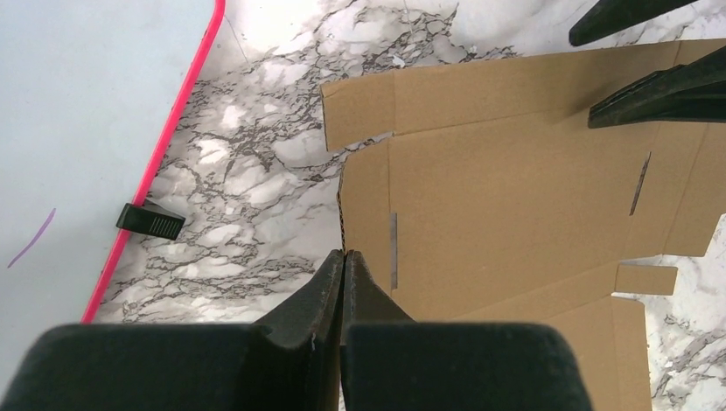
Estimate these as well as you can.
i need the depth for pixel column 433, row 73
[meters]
0.167 meters

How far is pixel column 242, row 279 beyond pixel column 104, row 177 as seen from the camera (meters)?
0.061 meters

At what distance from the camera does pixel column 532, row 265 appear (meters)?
0.251 meters

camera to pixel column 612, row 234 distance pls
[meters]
0.269 meters

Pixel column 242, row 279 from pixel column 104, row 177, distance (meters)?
0.098 meters

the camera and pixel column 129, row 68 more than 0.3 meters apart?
no

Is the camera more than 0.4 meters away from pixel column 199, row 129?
no

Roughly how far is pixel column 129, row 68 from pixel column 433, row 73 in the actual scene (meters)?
0.137 meters

